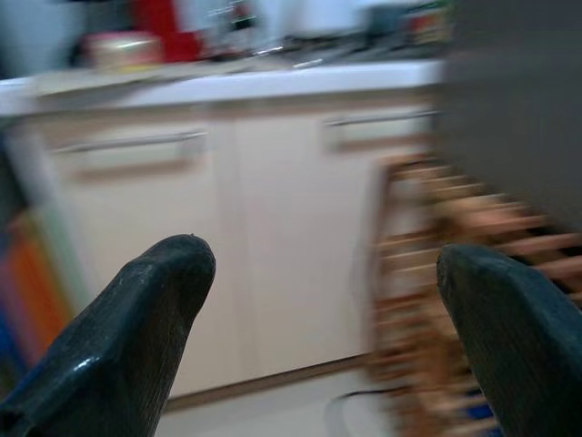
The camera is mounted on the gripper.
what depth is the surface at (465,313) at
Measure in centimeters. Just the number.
9.0

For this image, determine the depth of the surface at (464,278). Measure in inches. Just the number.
3.5

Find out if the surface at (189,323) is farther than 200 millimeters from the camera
nope

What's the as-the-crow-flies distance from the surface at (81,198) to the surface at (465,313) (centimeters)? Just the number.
65.1

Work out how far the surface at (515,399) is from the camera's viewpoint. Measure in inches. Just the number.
2.7

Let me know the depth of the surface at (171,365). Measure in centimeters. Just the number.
8.1

